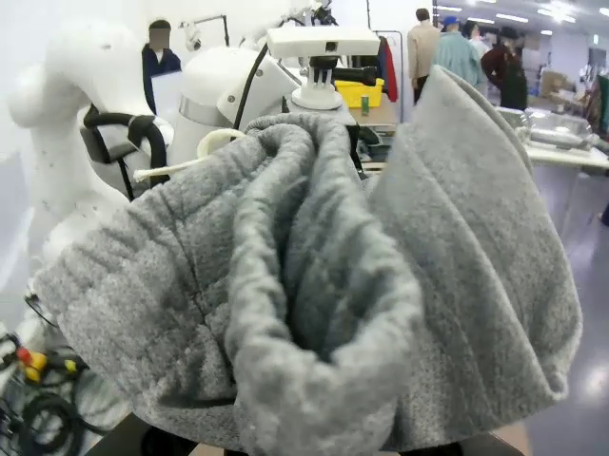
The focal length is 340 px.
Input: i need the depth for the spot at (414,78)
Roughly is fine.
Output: 358 centimeters
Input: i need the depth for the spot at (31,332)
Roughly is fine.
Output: 77 centimeters
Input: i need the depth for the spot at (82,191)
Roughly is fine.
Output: 64 centimeters
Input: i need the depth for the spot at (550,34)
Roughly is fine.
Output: 360 centimeters
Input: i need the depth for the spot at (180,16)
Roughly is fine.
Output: 279 centimeters
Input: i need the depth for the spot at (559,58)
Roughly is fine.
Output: 372 centimeters
